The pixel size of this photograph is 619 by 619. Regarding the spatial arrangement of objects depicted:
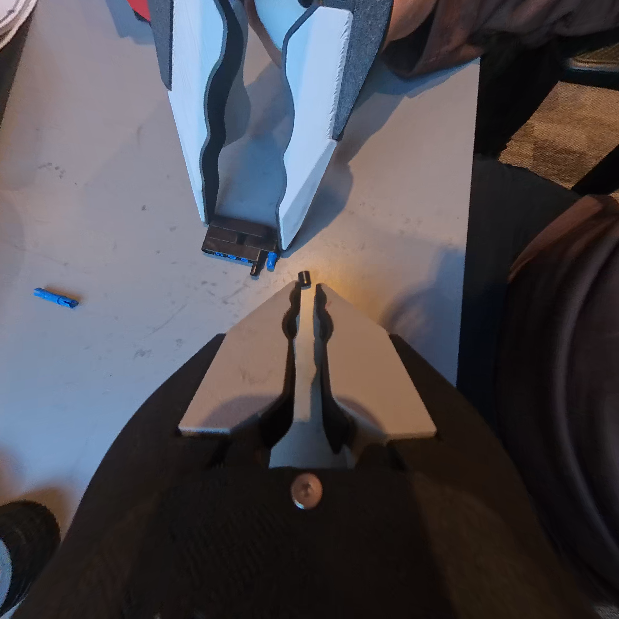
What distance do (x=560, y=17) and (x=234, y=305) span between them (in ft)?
1.039

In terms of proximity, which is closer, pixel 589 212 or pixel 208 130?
pixel 208 130

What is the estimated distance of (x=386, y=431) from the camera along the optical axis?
6.4 centimetres

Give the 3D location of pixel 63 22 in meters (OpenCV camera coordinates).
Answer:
(-0.183, -0.214, 0.194)

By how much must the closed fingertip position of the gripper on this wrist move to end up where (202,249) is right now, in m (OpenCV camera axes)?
(-0.065, -0.022, 0.007)

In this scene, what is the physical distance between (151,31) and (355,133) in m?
0.174

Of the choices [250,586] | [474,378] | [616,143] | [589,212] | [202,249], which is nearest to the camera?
[250,586]

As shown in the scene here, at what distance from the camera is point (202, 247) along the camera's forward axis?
159 millimetres

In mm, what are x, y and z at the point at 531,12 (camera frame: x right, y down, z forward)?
(153, -204, 179)

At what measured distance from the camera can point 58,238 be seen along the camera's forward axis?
0.164 m

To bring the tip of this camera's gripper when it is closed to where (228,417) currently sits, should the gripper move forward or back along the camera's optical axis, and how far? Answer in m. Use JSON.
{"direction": "back", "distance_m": 0.085}

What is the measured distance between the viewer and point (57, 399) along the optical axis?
0.481ft

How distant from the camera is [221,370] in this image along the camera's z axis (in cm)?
8.0

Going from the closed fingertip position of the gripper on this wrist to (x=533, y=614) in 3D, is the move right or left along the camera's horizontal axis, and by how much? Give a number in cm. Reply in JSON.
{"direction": "right", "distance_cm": 3.2}

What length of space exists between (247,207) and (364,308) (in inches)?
4.00

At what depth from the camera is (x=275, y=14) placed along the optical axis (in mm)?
118

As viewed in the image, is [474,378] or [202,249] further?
[474,378]

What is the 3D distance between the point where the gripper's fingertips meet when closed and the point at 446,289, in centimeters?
8.9

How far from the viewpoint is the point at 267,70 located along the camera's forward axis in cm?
19.2

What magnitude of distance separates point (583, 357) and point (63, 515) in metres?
0.324

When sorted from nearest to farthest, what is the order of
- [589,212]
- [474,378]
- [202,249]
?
[202,249]
[474,378]
[589,212]

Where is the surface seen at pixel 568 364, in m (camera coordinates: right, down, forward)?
(0.182, 0.038, 0.182)

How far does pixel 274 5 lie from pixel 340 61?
1.80 inches

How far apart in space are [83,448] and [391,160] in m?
0.258

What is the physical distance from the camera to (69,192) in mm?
170

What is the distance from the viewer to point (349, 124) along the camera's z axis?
185 mm
